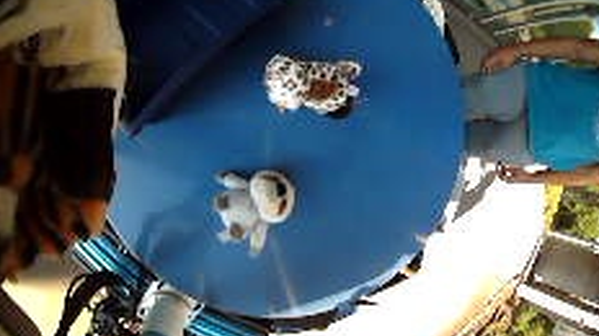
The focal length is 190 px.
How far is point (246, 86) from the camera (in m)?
0.338
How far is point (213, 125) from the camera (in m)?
0.327
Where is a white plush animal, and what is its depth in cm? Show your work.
Position in the image: (256, 202)
Opposite edges: (254, 174), (254, 254)
Apparent size = 254 - 174 = 80 px
Physical size: about 13.5 cm
Distance = focal length * physical size / apparent size = 190 * 13.5 / 80 = 32.1 cm
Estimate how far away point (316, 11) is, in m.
0.360
